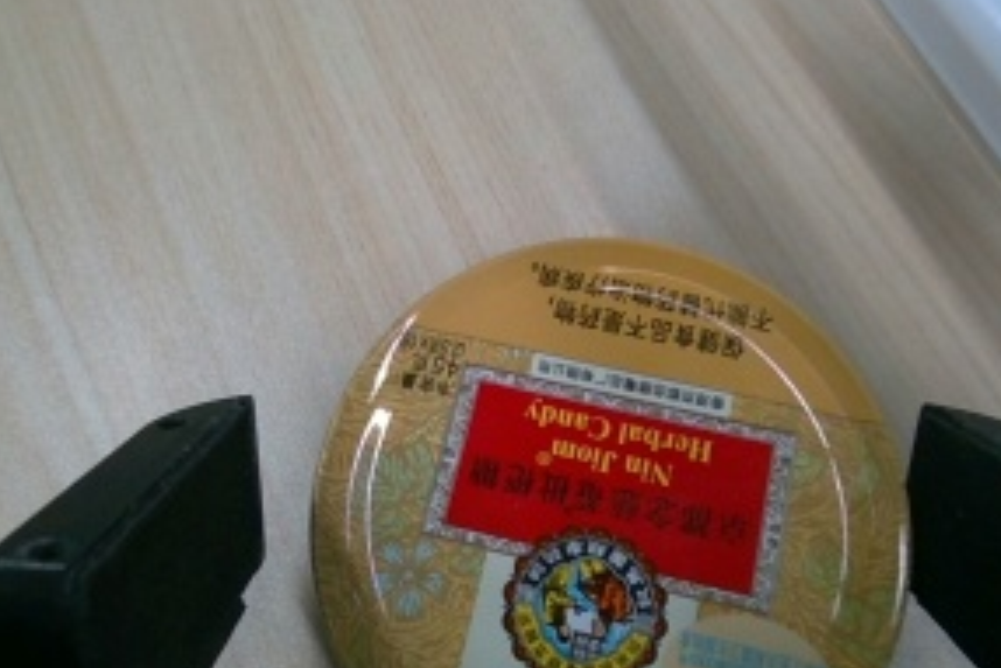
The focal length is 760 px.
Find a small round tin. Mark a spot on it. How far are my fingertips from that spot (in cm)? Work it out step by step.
Where the fingertips would meet: pixel (562, 421), depth: about 11.2 cm
Small round tin: pixel (610, 494), depth: about 9.0 cm
Forward = object depth - fingertip depth = 9.0 - 11.2 = -2.2 cm
Right of the fingertips: about 0.4 cm
Down from the fingertips: about 0.7 cm
Straight-line distance = sqrt(forward^2 + right^2 + down^2) = sqrt((-2.2)^2 + 0.4^2 + 0.7^2) = 2.3 cm
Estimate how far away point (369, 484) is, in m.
0.092
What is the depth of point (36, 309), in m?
0.126
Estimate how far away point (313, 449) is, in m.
0.117
